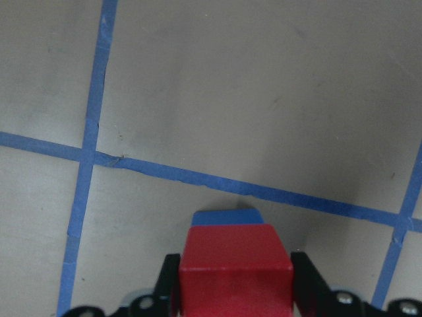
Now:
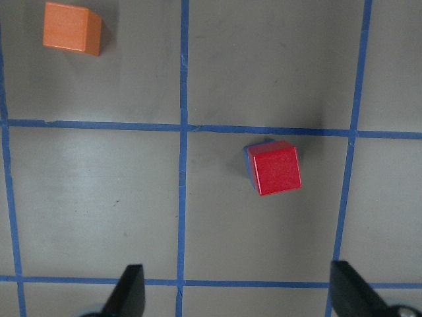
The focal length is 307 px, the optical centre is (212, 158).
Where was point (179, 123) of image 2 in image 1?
[79, 145]
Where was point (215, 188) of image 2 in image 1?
[130, 277]
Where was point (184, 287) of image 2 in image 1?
out of view
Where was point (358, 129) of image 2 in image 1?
[415, 216]
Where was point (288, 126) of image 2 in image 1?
[285, 188]
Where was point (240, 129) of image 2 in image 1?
[194, 176]
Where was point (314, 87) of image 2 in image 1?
[347, 124]
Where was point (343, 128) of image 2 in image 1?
[387, 209]
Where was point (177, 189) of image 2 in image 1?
[59, 266]
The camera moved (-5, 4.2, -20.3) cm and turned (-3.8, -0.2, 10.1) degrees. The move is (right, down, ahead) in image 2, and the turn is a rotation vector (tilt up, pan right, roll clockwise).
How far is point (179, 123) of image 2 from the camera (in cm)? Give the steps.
Same point in image 1: (79, 145)
Lens distortion: small
With the camera's turn undone = (79, 145) rotated by (3.8, 0.2, -10.1) degrees = (78, 148)
Disparity in x = 78 - 179 = -101 px
Pixels from centre = 78 - 212 = -134 px
Depth = (focal length × move right - pixels from centre × move ahead) / disparity = (307 × (-5) - (-134) × (-20.3)) / (-101) = (-1535 - 2720.2) / (-101) = -4255.2 / (-101) = 42.1 cm
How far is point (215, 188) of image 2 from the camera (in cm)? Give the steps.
Same point in image 1: (130, 277)
Lens distortion: small
With the camera's turn undone = (130, 277) rotated by (3.8, 0.2, -10.1) degrees = (153, 266)
Disparity in y = 266 - 188 = 78 px
Pixels from centre = 266 - 158 = 108 px
Depth = (focal length × move down - pixels from centre × move ahead) / disparity = (307 × 4.2 - 108 × (-20.3)) / 78 = (1289.4 - (-2192.4)) / 78 = 3481.8 / 78 = 44.6 cm
